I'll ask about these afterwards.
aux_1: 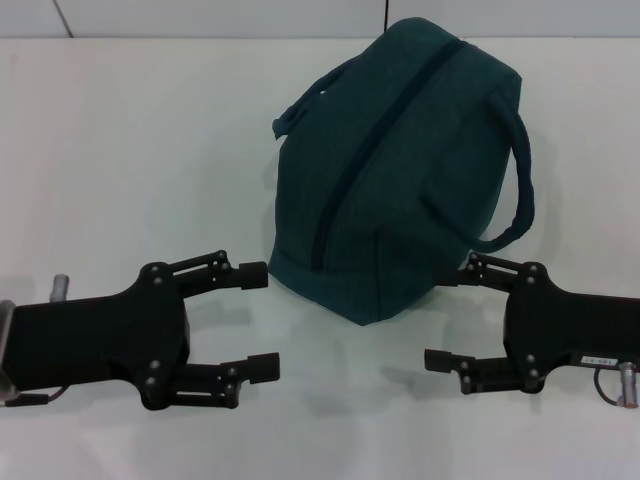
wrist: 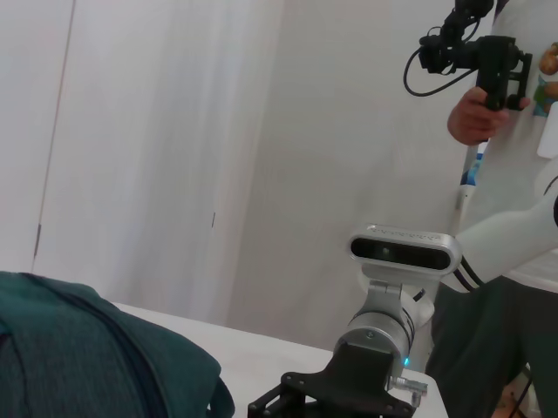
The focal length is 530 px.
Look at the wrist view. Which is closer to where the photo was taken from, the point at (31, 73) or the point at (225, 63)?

point at (31, 73)

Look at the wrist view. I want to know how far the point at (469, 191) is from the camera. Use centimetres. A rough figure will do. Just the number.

177

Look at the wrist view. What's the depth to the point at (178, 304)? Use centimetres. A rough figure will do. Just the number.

130

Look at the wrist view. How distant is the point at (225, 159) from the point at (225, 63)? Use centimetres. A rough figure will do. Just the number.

26

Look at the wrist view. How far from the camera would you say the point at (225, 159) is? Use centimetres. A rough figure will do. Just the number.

142

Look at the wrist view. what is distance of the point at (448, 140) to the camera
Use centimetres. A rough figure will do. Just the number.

179

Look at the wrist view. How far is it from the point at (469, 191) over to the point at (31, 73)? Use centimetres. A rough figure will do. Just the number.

147

